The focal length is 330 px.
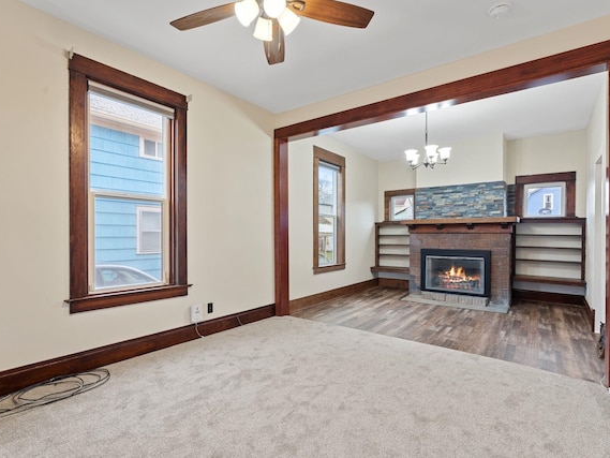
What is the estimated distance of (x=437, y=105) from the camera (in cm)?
312

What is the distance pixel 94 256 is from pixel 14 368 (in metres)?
0.90

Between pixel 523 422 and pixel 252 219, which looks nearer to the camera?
pixel 523 422

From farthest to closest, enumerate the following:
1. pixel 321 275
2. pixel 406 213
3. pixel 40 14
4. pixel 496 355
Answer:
pixel 406 213 > pixel 321 275 > pixel 496 355 > pixel 40 14

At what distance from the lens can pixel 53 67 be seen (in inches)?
92.0

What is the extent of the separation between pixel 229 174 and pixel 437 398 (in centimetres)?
286

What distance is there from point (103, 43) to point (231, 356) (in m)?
2.81

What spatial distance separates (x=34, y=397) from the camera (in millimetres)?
2057

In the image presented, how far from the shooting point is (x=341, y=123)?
3688 millimetres

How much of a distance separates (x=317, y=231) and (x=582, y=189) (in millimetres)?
4094

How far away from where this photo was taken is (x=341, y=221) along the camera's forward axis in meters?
5.88

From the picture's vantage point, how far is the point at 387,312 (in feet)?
15.4

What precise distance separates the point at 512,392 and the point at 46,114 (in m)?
3.81

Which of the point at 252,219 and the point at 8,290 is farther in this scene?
the point at 252,219

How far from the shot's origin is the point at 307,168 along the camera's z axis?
5067 millimetres

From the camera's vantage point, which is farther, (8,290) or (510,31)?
(510,31)

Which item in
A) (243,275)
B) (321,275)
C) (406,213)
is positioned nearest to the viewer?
(243,275)

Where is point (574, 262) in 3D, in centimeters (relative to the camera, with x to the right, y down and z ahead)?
(409, 51, 517)

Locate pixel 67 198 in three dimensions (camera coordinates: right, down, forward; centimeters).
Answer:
(-179, -23, 240)

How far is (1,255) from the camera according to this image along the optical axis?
208cm

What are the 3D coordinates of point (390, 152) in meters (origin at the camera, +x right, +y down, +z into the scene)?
(1.66, -1.48, 6.46)

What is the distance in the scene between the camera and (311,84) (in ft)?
11.2

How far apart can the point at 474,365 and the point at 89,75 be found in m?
3.88
